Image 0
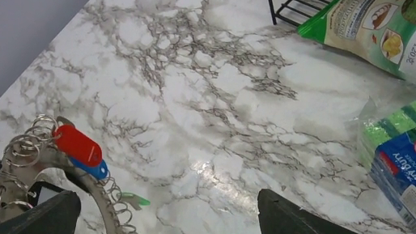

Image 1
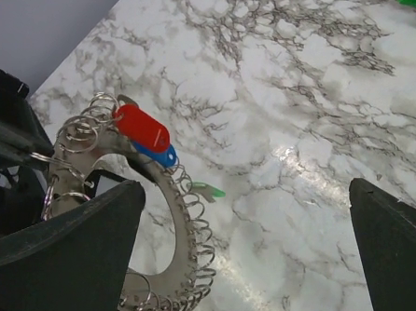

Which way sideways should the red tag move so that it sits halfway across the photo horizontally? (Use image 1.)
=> right
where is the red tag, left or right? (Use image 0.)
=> left
